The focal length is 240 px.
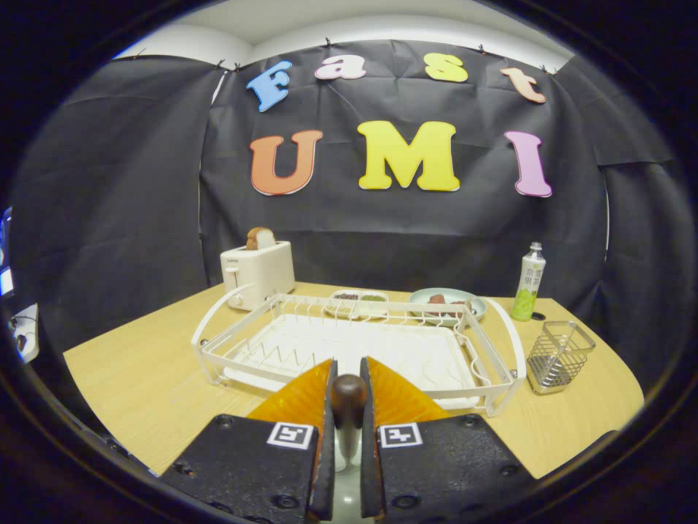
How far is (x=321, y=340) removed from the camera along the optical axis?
1.359ft

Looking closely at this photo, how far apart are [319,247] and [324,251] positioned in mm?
27

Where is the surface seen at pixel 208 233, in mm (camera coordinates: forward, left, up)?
(911, 626, 150)

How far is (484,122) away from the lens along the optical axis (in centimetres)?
63.3

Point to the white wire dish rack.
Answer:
(359, 343)

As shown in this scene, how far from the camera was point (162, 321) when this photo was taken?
1.390ft

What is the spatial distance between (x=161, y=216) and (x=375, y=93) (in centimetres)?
102.9

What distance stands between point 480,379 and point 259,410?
0.343 m

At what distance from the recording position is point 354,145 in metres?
0.762

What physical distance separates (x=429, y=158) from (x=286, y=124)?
1.933ft

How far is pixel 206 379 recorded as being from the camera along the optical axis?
263 millimetres

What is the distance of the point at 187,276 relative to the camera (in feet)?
2.858

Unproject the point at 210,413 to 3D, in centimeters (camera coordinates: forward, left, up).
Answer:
(19.5, 17.7, -21.7)

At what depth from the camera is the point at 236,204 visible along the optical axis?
0.876 m

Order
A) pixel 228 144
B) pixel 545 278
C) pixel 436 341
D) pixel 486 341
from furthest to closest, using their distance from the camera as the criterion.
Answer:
pixel 228 144
pixel 545 278
pixel 436 341
pixel 486 341

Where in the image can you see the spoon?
(349,396)

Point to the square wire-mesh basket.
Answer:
(559, 358)

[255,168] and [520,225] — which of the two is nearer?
[520,225]

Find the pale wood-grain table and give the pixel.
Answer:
(132, 380)

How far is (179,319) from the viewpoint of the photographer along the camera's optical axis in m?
0.450

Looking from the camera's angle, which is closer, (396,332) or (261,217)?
(396,332)
